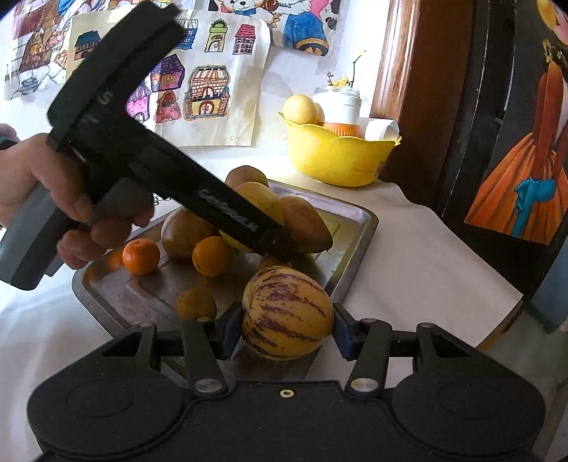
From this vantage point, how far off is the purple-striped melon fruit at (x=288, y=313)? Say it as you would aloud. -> Eleven centimetres.
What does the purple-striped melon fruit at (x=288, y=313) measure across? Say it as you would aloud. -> Four centimetres.
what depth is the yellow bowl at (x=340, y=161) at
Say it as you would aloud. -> Thirty-eight centimetres.
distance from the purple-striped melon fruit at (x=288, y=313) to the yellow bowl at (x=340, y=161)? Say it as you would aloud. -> Thirty-two centimetres.
